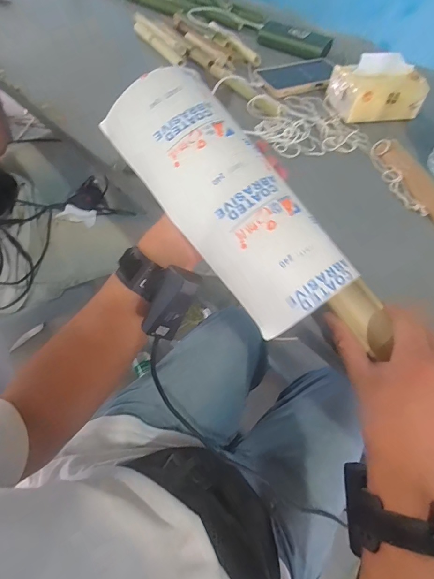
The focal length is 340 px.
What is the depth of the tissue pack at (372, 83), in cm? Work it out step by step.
Endpoints: (326, 89), (429, 89)
Physical size ≈ 16.4 cm
Size in the image = 429 - 326 = 103 px
Distance = focal length × physical size / size in the image = 340 × 16.4 / 103 = 54.1 cm
